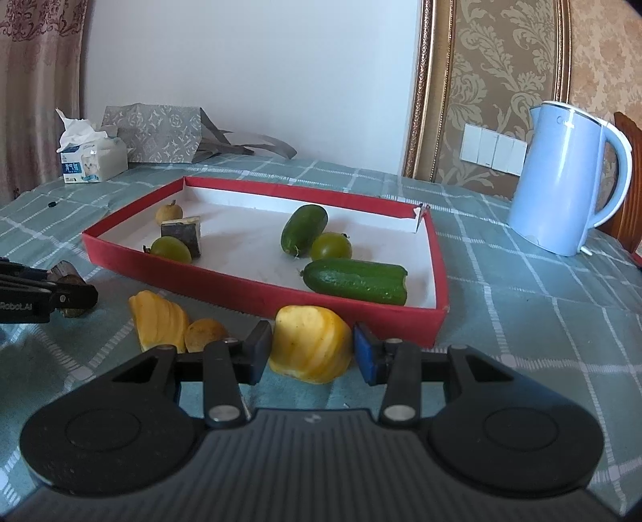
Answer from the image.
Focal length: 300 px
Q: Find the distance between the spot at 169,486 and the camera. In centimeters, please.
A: 3.3 cm
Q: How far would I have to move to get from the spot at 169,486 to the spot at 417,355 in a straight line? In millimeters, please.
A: 74 mm
